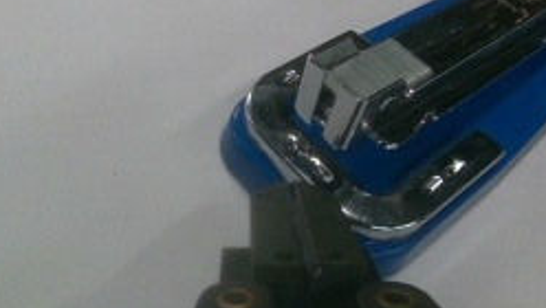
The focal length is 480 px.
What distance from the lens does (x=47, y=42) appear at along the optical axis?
0.464 ft

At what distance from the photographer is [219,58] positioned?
14.8cm

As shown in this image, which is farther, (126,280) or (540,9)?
(540,9)

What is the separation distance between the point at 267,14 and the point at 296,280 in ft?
0.369

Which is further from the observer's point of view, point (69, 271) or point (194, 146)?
point (194, 146)

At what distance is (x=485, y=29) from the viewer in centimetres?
12.2

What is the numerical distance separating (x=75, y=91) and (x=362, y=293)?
0.330 ft

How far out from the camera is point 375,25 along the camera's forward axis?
0.552 feet

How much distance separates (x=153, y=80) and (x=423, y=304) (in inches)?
3.96

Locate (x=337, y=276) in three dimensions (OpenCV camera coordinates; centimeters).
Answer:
(1.0, 1.8, 7.1)

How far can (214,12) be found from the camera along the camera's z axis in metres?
0.160

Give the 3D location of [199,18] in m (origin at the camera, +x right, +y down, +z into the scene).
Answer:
(-0.024, -0.043, 0.157)

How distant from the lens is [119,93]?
0.134 meters

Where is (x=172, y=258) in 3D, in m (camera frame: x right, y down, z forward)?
(-0.023, 0.024, 0.107)

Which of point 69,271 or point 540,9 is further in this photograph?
point 540,9

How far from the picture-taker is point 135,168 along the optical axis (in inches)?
4.71

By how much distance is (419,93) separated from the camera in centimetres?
10.7

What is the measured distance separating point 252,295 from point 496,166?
0.085 meters

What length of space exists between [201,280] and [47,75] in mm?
76

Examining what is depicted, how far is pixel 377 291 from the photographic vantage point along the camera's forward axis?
6.9 cm

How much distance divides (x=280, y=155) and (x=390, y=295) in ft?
0.159
